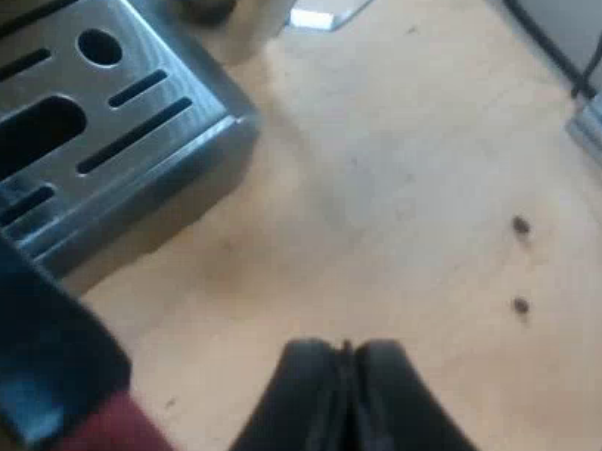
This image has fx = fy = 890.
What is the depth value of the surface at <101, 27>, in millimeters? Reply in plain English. Measured from the camera, the surface at <101, 27> is 386 mm away.
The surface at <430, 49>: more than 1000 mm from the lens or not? No.
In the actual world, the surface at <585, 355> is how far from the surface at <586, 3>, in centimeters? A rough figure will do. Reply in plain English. The actual distance between the surface at <585, 355> and the surface at <586, 3> is close to 31 cm.
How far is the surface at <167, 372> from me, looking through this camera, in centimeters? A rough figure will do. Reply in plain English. From the lens, the surface at <167, 372> is about 39 cm away.
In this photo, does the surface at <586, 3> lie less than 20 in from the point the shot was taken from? No.
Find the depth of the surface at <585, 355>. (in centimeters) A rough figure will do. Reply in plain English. The distance between the lens and the surface at <585, 355> is 52 cm.
